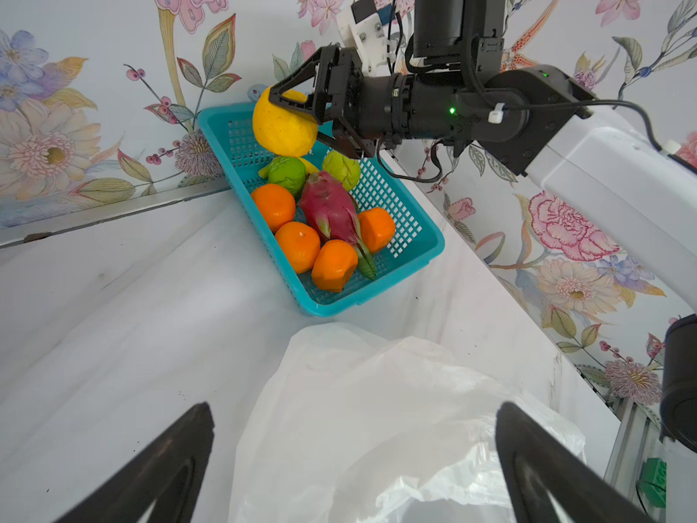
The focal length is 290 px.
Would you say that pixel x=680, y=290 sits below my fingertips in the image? No.
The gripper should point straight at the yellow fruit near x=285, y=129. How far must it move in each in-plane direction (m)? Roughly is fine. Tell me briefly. Just 0.07 metres left and 0.06 metres up.
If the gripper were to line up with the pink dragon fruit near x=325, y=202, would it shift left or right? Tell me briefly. Hmm, left.
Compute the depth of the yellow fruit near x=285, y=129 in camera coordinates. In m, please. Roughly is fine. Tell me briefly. 0.33 metres from the camera.
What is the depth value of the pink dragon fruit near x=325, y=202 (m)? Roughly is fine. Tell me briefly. Approximately 0.44 metres.
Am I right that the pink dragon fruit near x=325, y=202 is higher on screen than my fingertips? Yes.
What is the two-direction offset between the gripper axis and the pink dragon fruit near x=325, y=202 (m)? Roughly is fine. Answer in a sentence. It's 0.04 metres left and 0.05 metres down in the gripper's frame.
